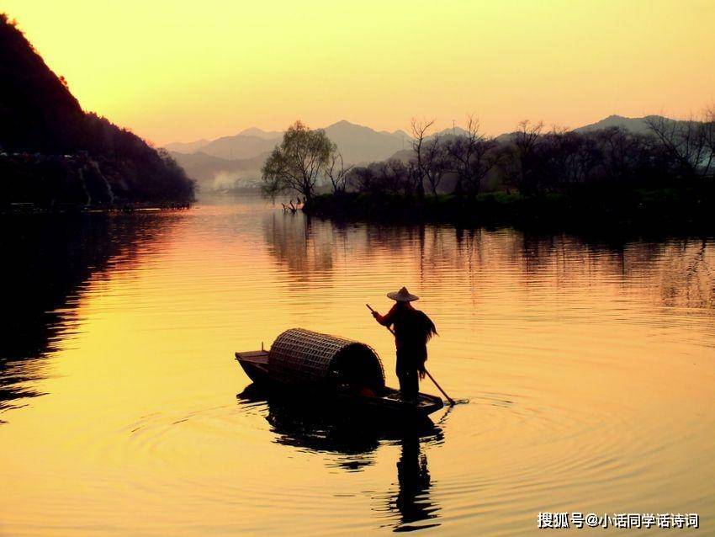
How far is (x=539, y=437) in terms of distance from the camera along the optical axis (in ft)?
51.9

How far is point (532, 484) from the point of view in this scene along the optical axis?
43.9 ft

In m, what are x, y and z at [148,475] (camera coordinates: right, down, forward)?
(-3.47, 3.42, 14.38)

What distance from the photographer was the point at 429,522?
480 inches

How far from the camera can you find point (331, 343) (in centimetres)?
1830

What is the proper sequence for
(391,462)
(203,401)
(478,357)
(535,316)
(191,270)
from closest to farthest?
(391,462), (203,401), (478,357), (535,316), (191,270)

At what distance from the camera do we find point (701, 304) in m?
29.8

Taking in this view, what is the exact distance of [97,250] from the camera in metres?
66.0

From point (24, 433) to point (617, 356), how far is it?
14365 mm

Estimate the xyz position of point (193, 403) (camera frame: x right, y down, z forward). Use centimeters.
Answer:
(-357, 295, 1894)

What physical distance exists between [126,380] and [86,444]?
17.5 ft

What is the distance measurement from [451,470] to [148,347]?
45.2ft

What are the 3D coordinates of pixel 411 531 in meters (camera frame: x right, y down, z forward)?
(0.74, 3.60, 11.88)

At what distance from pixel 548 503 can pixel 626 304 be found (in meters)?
19.1

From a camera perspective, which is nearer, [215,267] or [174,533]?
[174,533]

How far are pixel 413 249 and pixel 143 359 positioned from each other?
35.7 meters

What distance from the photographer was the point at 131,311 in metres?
32.8

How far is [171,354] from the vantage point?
2434 centimetres

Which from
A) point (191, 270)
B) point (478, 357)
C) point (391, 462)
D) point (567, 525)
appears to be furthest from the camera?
point (191, 270)

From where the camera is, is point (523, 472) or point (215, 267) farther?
point (215, 267)

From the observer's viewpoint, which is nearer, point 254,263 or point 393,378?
point 393,378

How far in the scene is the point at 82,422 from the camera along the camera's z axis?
58.0ft

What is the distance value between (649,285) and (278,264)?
22512 millimetres
